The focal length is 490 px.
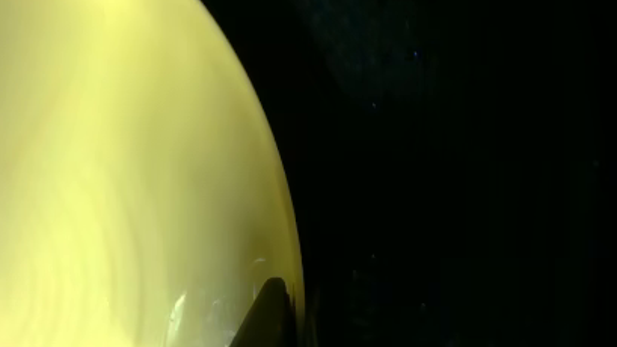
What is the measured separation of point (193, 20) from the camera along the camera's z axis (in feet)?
0.35

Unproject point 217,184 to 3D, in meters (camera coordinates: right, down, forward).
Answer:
(-0.020, 0.002, 0.107)

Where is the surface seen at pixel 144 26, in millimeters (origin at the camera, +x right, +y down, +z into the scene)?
(-37, -33, 108)

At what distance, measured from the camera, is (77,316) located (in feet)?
0.38

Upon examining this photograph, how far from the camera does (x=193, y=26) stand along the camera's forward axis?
106 millimetres

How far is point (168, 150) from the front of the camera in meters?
0.11

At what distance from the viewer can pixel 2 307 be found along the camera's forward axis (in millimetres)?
117

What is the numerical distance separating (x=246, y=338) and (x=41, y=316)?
0.07 meters

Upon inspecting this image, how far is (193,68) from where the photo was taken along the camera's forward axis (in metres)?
0.11

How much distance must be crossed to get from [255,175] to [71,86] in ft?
0.16

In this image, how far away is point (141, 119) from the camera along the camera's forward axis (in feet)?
0.36

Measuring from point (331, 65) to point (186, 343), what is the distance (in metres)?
0.07

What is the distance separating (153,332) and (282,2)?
0.261 feet

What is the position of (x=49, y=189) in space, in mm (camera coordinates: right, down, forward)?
(-61, 4, 114)

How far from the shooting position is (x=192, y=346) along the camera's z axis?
109mm

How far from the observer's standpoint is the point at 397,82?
0.11m

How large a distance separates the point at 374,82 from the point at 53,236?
8.3 cm
